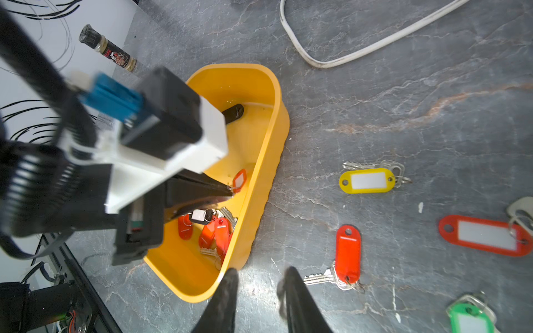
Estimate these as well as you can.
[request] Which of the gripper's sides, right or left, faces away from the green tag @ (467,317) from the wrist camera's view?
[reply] left
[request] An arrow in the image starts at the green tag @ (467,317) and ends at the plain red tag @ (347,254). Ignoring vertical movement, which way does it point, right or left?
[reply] left
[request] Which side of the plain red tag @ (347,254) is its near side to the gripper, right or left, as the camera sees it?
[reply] left
